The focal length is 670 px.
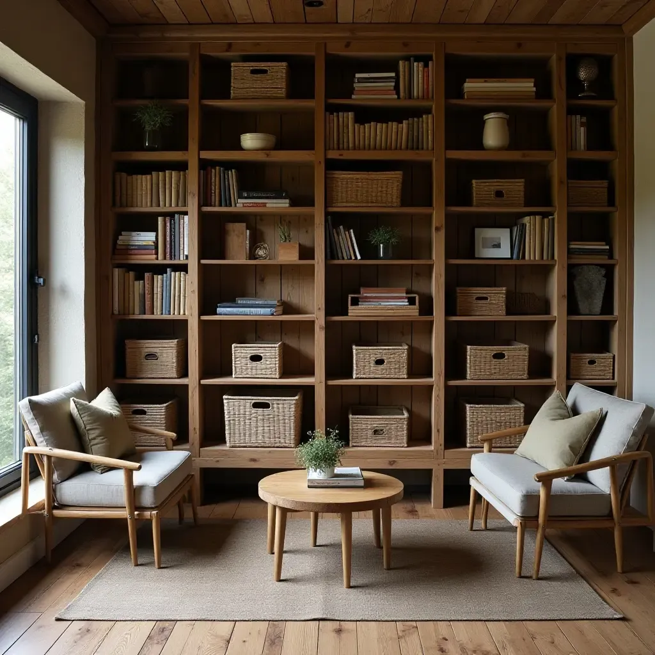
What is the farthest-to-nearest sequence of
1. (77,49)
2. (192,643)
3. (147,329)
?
(147,329) > (77,49) > (192,643)

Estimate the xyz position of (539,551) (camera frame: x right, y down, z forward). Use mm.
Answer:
(999, 1053, 3168)

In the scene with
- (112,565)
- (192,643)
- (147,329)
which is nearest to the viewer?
(192,643)

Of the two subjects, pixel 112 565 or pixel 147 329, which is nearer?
pixel 112 565

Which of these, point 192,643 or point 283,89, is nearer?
point 192,643

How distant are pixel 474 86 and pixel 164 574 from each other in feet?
11.1

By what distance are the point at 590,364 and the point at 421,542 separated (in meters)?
1.66

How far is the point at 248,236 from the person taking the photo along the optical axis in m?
4.40

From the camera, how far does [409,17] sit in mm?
4098

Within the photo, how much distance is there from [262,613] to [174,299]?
2168 mm

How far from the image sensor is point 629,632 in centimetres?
270

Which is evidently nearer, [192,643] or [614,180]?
[192,643]

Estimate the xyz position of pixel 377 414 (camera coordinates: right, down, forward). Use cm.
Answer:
(33, 59, 454)

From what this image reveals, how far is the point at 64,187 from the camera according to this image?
13.1 ft

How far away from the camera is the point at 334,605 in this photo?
2.89 meters

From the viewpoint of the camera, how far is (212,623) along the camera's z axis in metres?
2.76

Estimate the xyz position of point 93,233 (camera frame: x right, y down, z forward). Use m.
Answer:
(-1.46, -0.59, 4.20)

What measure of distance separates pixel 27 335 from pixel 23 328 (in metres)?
0.05

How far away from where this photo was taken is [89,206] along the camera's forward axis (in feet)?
13.6

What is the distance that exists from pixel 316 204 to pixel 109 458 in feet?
6.53

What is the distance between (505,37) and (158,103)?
7.33 ft

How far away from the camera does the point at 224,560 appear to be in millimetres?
3398

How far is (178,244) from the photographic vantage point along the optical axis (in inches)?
170
